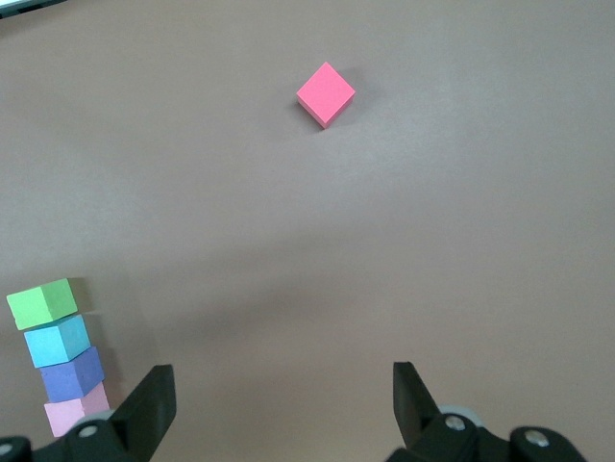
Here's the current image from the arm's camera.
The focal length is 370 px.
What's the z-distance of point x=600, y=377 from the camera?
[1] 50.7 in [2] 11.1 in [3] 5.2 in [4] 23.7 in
4
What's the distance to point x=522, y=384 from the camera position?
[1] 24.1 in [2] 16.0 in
1
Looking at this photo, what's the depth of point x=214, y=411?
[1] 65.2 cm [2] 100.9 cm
1
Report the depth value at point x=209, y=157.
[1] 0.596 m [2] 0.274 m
1
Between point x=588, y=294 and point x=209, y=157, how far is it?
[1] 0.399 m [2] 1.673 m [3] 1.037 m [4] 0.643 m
4
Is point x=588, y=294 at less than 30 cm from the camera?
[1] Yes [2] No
2
